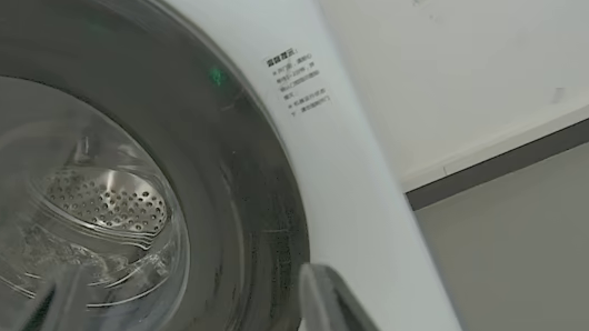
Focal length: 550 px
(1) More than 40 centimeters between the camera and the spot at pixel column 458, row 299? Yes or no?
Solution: Yes
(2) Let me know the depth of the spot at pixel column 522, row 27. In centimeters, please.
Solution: 100.7 centimeters
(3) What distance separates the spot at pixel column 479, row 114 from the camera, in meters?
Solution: 1.063 meters
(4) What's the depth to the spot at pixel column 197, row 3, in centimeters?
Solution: 38.6 centimeters
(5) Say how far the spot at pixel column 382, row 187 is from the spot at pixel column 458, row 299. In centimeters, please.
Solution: 51.0 centimeters
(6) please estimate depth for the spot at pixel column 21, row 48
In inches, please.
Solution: 14.5 inches
